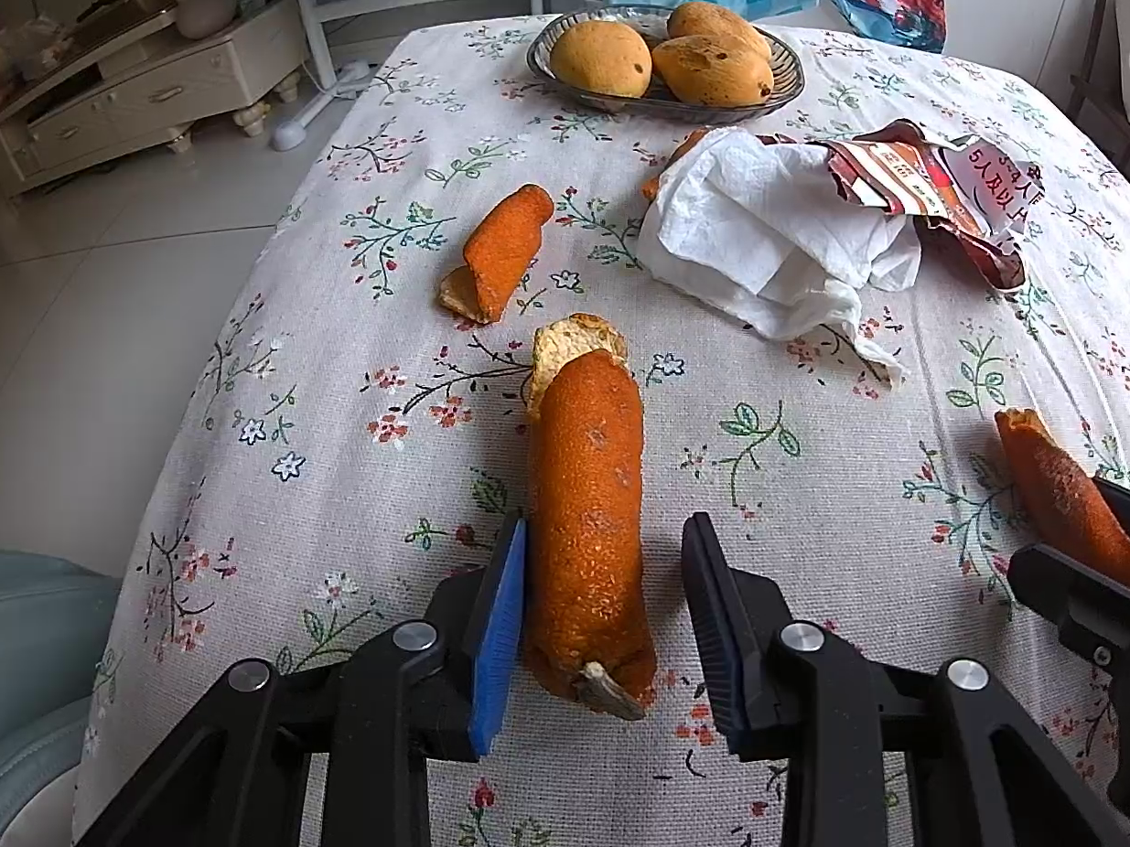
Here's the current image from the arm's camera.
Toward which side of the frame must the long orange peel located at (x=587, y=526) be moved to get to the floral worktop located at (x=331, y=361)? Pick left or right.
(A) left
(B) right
(A) left
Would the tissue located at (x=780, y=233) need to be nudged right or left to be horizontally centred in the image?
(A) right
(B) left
(B) left
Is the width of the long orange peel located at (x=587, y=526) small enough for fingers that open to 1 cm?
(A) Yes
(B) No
(B) No
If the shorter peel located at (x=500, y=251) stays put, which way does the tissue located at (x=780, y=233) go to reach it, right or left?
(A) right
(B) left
(B) left
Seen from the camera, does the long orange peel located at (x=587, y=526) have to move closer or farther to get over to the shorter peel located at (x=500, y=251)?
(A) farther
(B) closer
(A) farther
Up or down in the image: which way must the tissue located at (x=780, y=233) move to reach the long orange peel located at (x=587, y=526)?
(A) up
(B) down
(B) down
